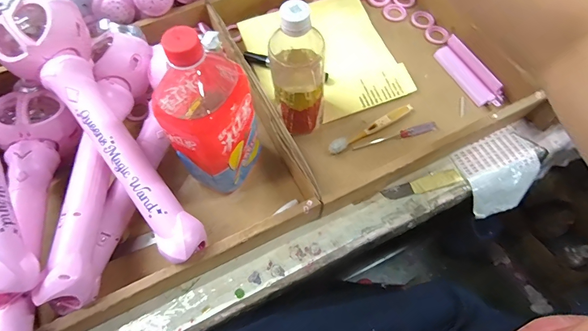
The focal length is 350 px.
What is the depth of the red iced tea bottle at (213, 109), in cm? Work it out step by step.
Edge pixels: (164, 33), (246, 178)
Physical size across the view ≈ 17.8 cm
Size in the image = sqrt((246 - 164)^2 + (178 - 33)^2) = 167 px
Depth = focal length * physical size / size in the image = 350 * 17.8 / 167 = 37.3 cm
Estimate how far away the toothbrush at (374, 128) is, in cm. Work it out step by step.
Edge pixels: (328, 151), (410, 105)
Physical size across the view ≈ 13.1 cm
Size in the image = sqrt((410 - 328)^2 + (151 - 105)^2) = 94 px
Depth = focal length * physical size / size in the image = 350 * 13.1 / 94 = 48.8 cm
